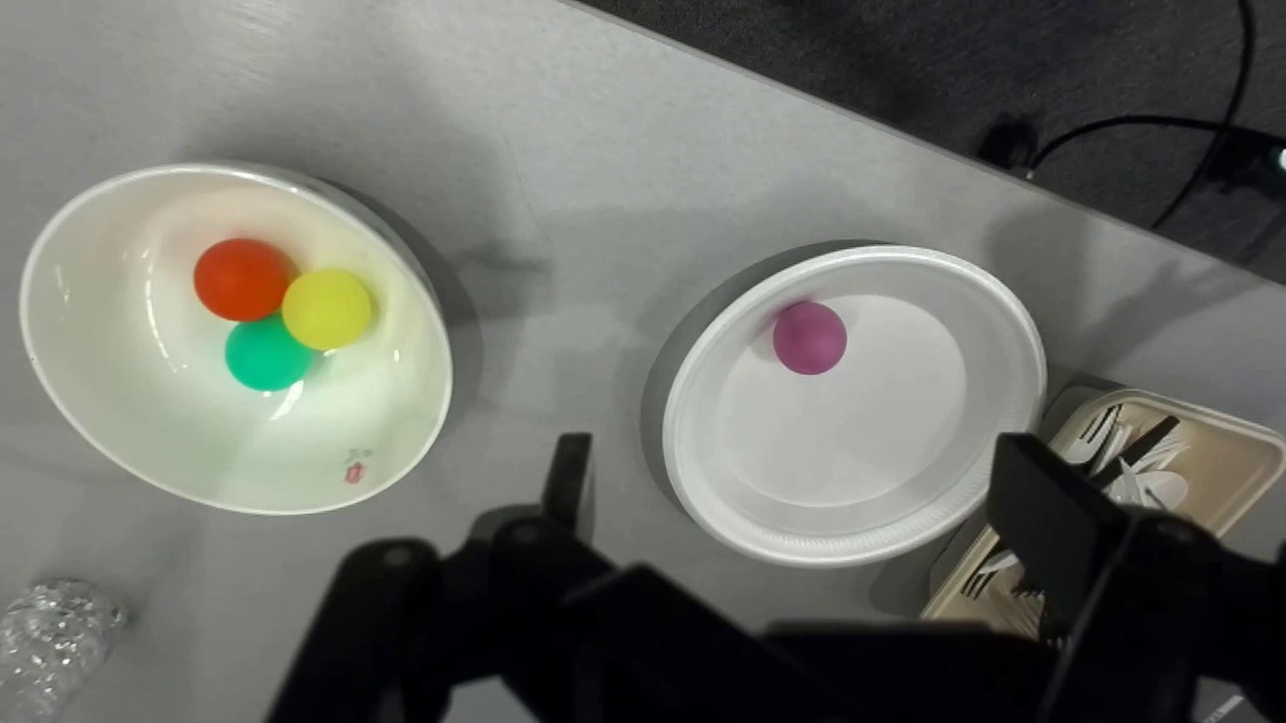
1. If the purple ball at (810, 334) should be pushed toward the red ball at (243, 274), do the fingers go on its right or left side in the camera image?
right
2. Counting the purple ball at (810, 334) and the green ball at (269, 359), how many lie further right in the image than the green ball at (269, 359): one or none?
one
3. For the quickest grab of the yellow ball at (328, 299), should the gripper parked at the left or right edge of the picture be used?
left
4. If every pixel's x were replaced by width minus x, which side would the yellow ball at (328, 299) land on, right or left?
right
5. Should the operator aim the camera further left or right to frame the red ball at (243, 274) in the middle?
left
